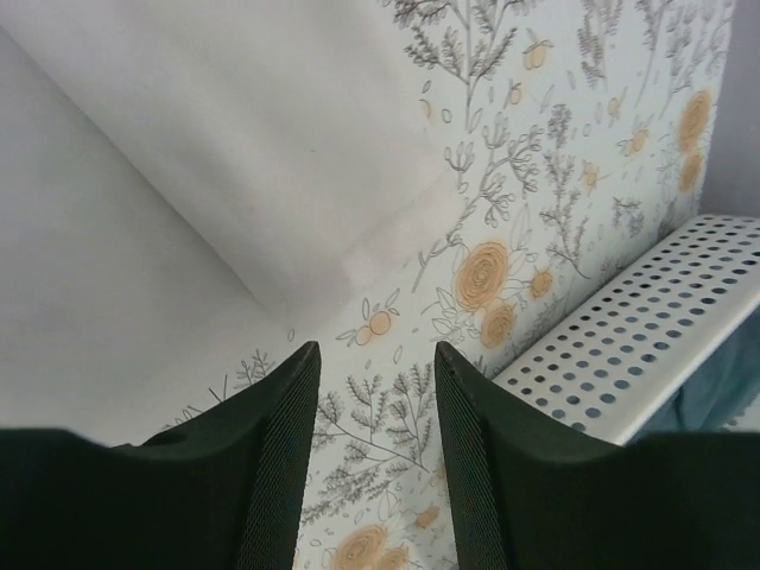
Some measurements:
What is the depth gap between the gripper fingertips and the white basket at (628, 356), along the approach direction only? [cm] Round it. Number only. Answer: 5
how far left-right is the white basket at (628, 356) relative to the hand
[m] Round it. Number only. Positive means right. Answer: 0.14
